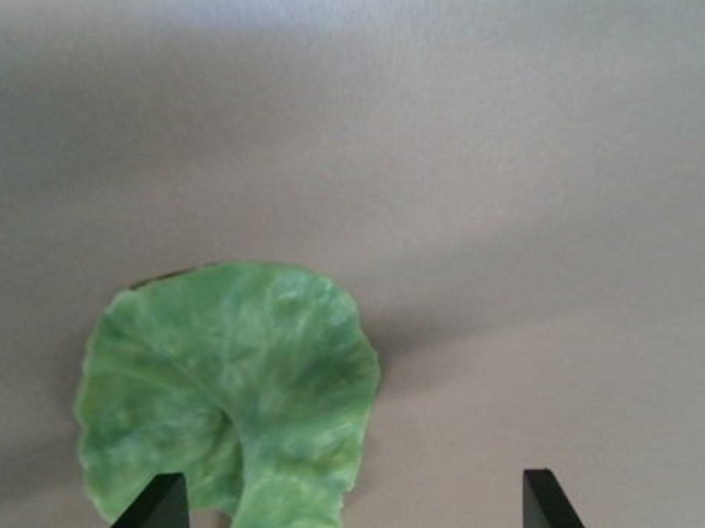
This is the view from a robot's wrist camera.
Question: What's the distance between the spot at pixel (12, 518) and the spot at pixel (124, 339)? Measure in mm. Format: JSON
Answer: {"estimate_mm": 91}

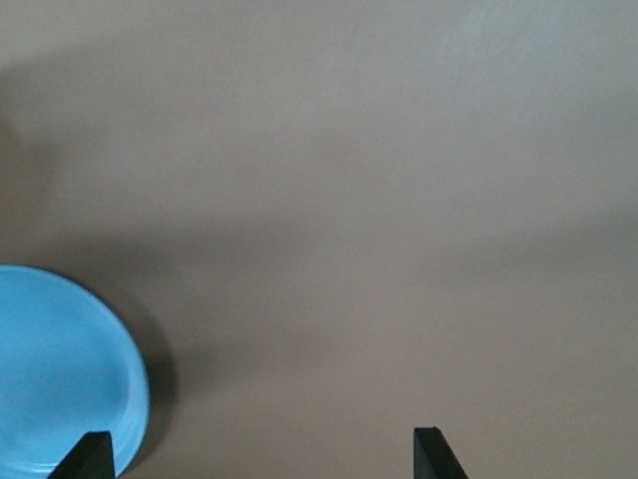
Question: What's the distance between the spot at pixel (178, 367) and the spot at pixel (488, 3)? Measure in mm. Format: JSON
Answer: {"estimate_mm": 347}

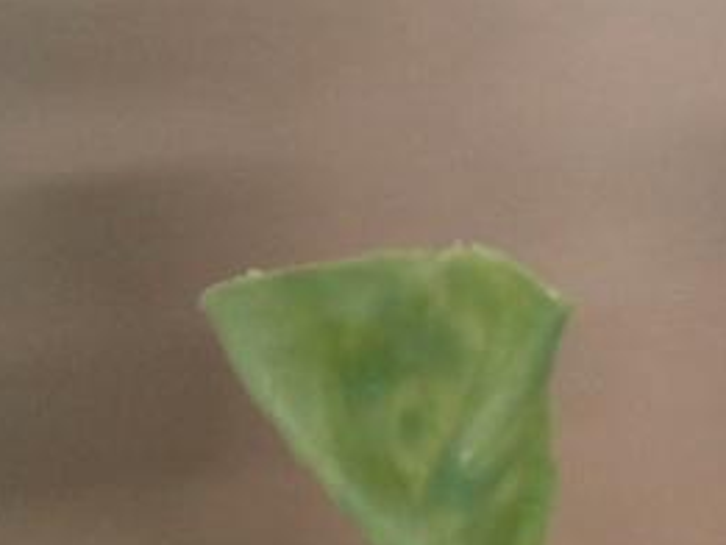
Question: What's the distance between the spot at pixel (296, 396) and the spot at pixel (9, 373)? Measure in mm. Format: JSON
Answer: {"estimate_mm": 145}

